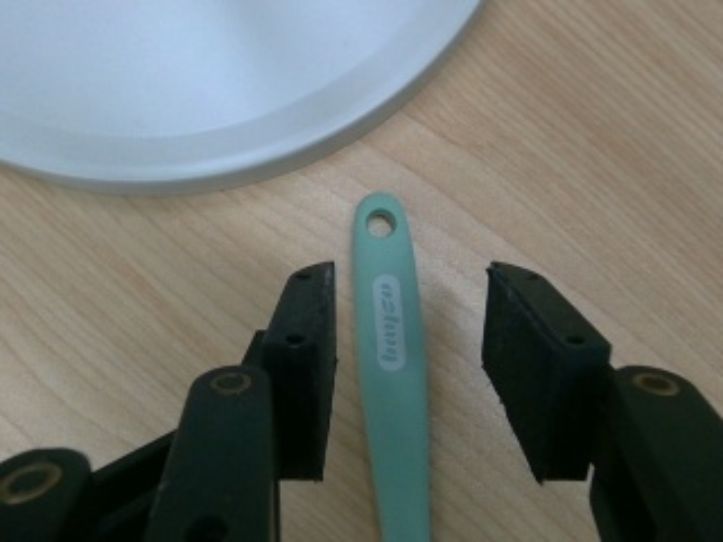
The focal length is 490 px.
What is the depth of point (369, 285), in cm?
13.2
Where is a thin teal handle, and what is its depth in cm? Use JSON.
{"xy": [392, 355], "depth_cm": 13.0}
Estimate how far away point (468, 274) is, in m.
0.138
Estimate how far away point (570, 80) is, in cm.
14.4
